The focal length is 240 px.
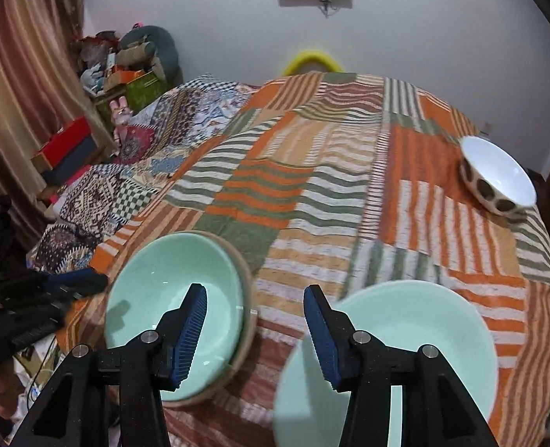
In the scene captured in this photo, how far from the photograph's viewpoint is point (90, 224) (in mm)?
548

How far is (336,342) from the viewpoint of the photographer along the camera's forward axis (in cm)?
7.6

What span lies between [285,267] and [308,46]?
4.684ft

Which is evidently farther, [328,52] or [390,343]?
[328,52]

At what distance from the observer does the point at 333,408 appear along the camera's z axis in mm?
132

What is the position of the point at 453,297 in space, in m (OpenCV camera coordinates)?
(0.153, 0.059, 0.156)

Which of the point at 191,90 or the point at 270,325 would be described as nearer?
the point at 270,325

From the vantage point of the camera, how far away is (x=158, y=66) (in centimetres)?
117.8

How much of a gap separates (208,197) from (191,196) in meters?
0.03

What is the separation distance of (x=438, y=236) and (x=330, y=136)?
0.753 ft

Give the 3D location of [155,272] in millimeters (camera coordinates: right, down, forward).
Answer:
(-114, 46, 207)

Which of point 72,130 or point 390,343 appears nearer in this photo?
point 390,343

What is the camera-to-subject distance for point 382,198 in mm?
253

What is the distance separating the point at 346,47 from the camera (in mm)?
1087

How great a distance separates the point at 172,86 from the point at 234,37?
0.53 meters

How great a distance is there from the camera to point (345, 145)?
1.120 feet

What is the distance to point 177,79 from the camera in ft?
4.55
